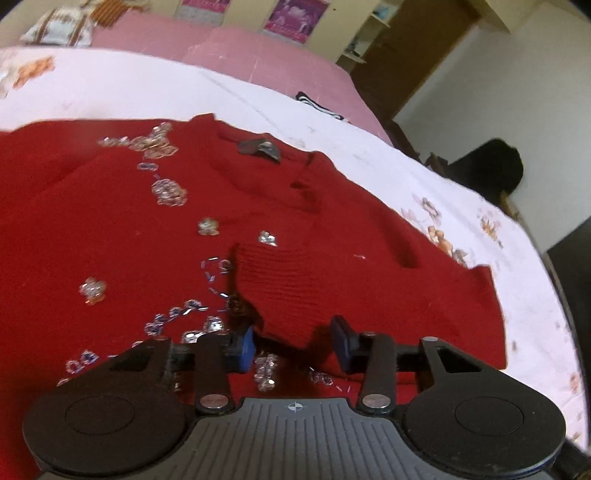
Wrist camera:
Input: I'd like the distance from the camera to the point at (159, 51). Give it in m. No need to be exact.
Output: 0.82 m
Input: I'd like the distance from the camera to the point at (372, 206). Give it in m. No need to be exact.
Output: 0.25 m
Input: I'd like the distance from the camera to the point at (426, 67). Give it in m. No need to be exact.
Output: 2.36 m
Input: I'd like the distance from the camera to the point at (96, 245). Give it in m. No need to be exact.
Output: 0.12 m
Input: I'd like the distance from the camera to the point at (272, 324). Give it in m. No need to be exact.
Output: 0.13 m
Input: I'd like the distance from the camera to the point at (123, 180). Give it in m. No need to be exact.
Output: 0.15 m
